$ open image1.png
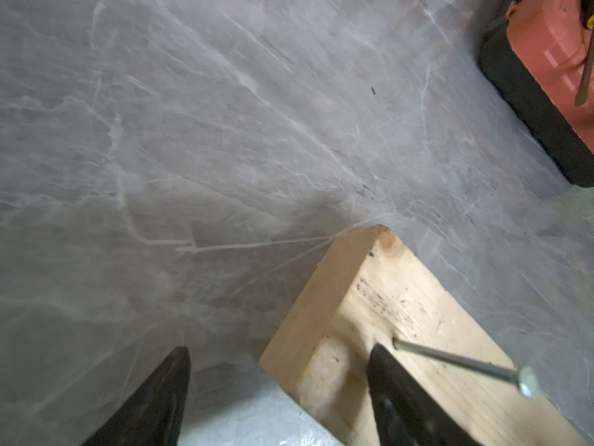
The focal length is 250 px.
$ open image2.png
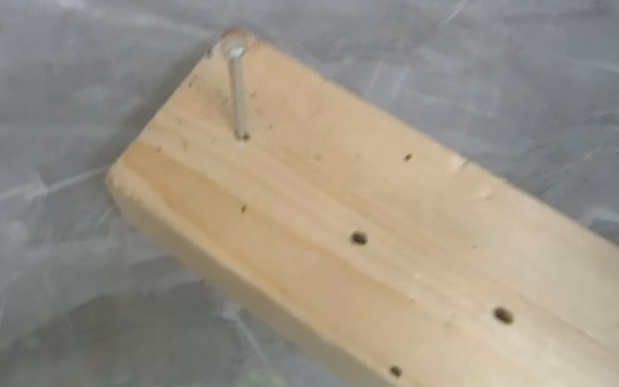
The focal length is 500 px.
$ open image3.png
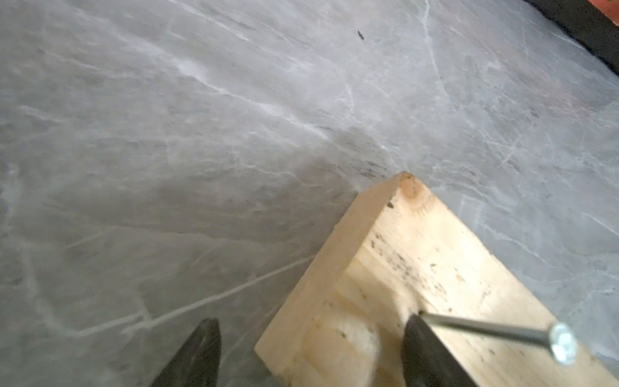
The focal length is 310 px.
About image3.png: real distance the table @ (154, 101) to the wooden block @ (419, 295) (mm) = 126
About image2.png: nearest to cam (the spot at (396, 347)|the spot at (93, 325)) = spot at (396, 347)
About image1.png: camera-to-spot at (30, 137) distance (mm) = 97
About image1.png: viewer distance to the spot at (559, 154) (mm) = 287
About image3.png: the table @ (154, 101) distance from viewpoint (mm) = 131
